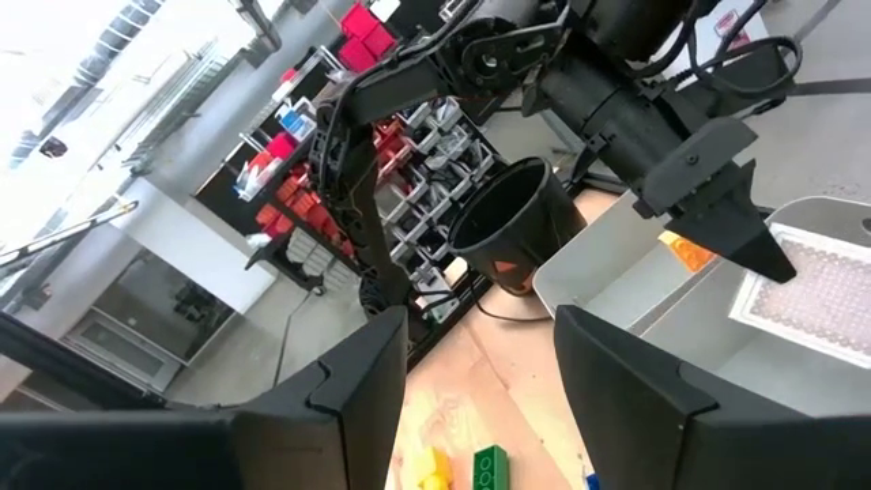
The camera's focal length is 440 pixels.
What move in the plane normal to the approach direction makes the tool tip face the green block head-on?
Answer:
right: 46 mm; down: 315 mm
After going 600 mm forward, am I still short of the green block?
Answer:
no
